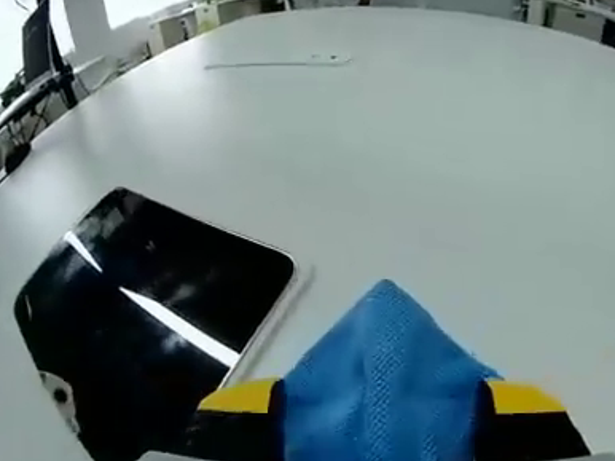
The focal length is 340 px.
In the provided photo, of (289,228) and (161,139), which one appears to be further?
(161,139)

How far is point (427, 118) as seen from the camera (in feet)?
0.924

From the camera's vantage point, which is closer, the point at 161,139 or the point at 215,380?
the point at 215,380

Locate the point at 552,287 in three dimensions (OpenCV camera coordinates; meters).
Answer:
(0.127, 0.031, 0.140)

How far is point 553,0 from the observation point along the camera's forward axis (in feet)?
5.010

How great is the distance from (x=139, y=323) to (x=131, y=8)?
5.191m

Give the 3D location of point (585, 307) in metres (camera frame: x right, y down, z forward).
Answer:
(0.142, 0.041, 0.126)

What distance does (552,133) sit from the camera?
0.240 metres

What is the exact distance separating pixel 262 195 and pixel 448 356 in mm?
170

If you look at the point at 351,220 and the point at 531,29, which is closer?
the point at 351,220

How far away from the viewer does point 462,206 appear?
0.194m

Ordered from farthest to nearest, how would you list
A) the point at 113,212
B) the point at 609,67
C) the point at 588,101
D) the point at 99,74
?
the point at 99,74, the point at 609,67, the point at 588,101, the point at 113,212

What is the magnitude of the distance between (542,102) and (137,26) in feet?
16.999

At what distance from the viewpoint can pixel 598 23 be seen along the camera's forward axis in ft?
4.611

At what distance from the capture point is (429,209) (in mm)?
197

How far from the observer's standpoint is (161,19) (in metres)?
3.601

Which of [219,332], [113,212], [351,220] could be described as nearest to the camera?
[219,332]

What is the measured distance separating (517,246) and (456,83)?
0.260 m

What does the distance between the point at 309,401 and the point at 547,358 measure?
0.110 metres

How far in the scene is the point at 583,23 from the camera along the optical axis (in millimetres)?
1484

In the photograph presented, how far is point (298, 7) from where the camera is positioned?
174.1 cm

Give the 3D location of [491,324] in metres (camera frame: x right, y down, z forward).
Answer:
(0.085, 0.045, 0.136)

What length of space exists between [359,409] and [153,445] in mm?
101
